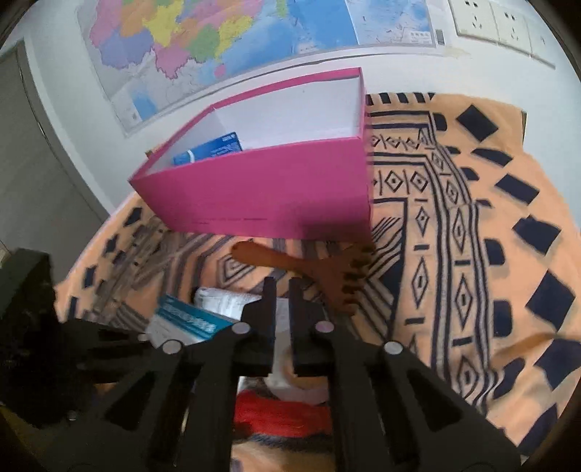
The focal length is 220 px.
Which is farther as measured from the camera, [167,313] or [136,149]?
[136,149]

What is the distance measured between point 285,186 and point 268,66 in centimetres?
31.3

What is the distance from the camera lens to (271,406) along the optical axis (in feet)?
0.331

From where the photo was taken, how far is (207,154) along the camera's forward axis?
12.50 inches

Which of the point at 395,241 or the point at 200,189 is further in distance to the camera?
the point at 200,189

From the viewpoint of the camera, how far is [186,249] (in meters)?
0.272

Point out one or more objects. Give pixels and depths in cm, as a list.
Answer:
- open pink box (272,192): 18.2 cm
- reel (283,410): 9.7 cm
- blue packet (214,149): 31.8 cm
- brown wooden massager (308,265): 18.8 cm

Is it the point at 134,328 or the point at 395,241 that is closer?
the point at 395,241

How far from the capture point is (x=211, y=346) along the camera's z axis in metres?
0.067

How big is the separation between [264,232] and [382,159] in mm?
186

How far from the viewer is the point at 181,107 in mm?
465

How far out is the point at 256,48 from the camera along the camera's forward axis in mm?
309

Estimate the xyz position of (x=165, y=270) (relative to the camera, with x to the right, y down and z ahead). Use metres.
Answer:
(-0.150, 0.055, 0.257)

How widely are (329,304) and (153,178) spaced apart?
221 mm

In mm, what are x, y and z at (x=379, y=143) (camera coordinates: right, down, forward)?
(148, -128, 296)

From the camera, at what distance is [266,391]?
12.8 centimetres

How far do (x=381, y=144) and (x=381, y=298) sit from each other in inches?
9.37

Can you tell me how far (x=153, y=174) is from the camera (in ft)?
0.698
